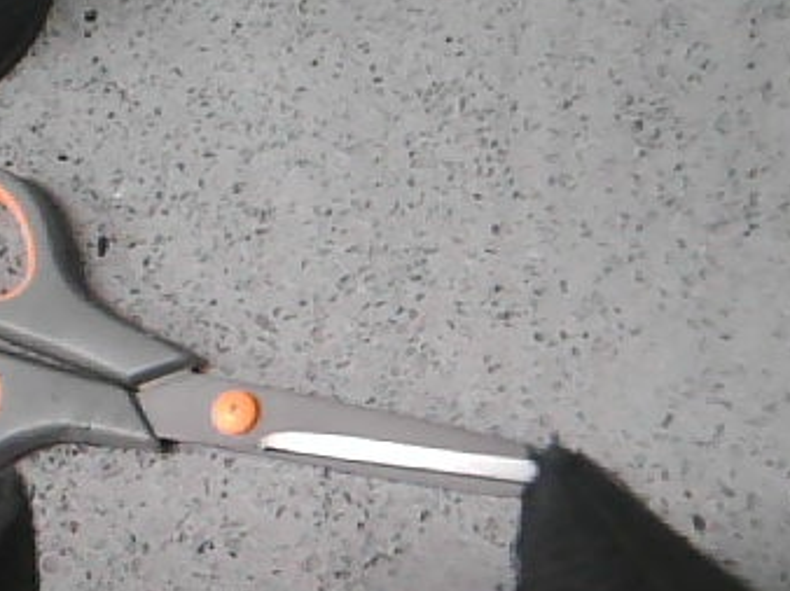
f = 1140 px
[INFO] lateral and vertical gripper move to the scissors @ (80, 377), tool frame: left by 45 mm / down by 49 mm
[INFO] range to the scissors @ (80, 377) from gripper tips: 147 mm
